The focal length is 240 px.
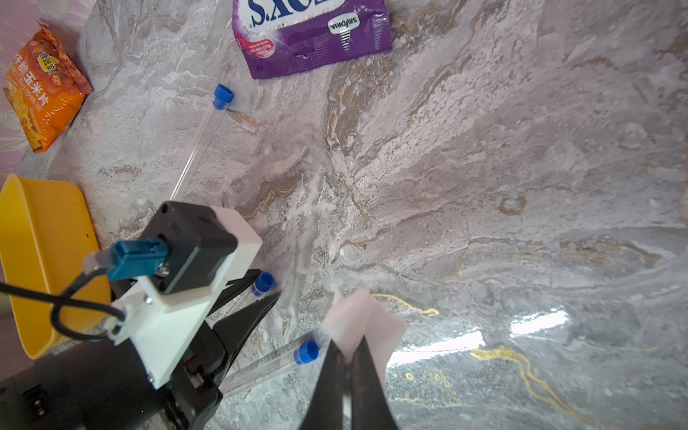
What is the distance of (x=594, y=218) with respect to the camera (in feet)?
0.446

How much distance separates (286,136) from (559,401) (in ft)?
0.865

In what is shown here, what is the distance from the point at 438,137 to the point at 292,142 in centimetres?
12.5

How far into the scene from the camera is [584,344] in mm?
141

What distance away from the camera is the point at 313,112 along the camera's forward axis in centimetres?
20.9

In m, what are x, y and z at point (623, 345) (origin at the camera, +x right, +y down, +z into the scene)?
(0.155, 0.070, 0.134)

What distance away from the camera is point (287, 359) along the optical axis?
23.6 cm

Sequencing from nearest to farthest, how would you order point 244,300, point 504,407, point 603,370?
point 603,370 → point 504,407 → point 244,300

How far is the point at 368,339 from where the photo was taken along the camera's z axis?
3.67 inches

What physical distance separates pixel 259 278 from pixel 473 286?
0.593 feet

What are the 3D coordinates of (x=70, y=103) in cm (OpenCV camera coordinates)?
(-42.0, -15.3, 36.9)

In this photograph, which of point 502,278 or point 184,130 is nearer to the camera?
point 502,278

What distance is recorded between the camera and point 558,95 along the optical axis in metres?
0.140

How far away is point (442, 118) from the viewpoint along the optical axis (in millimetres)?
166

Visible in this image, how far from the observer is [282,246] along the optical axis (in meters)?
0.232

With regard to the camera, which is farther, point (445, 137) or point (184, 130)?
point (184, 130)

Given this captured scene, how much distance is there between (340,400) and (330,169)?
0.162m

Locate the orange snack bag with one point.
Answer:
[42,93]
